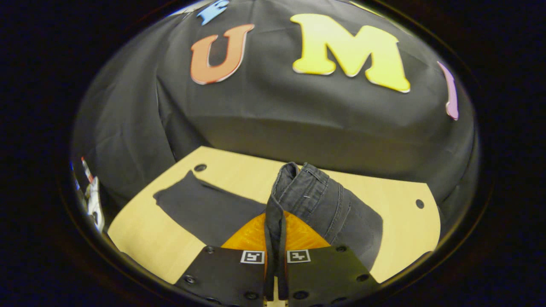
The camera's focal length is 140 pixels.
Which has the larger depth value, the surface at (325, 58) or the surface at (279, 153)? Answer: the surface at (279, 153)
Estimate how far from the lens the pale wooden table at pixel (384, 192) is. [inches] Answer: 13 in
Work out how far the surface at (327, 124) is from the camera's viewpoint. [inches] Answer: 15 in
